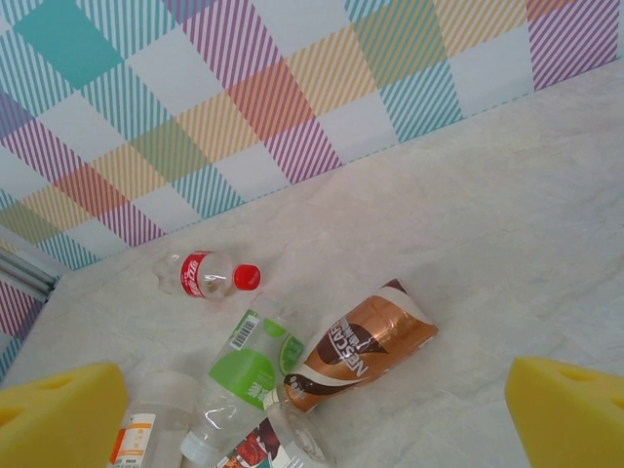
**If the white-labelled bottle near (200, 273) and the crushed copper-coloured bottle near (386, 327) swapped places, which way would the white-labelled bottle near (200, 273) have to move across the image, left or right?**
Right.

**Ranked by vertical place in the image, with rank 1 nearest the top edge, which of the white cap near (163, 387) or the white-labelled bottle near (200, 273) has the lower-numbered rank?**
The white-labelled bottle.

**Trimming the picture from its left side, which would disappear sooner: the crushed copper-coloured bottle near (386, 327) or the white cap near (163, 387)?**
The white cap.

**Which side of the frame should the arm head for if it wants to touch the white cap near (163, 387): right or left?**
Left.

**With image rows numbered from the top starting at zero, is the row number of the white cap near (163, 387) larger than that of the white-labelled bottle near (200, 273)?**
Yes.

